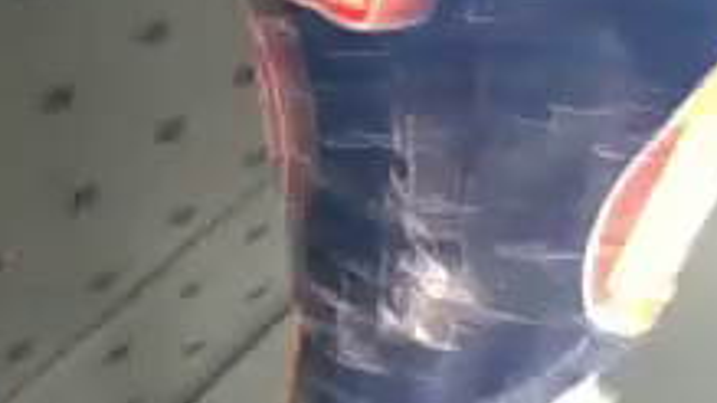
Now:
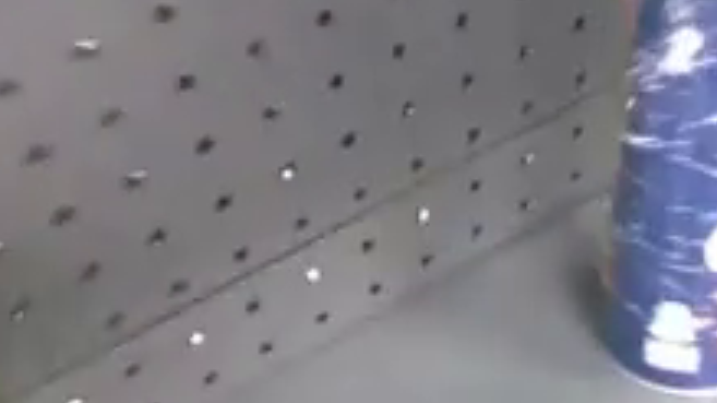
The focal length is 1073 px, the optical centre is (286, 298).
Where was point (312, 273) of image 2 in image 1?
out of view
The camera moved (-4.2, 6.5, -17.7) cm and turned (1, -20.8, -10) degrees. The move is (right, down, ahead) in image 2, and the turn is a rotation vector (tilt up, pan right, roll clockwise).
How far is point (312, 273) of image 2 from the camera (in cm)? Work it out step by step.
In image 1: out of view, so can't triangulate
Depth by eye: about 39.7 cm
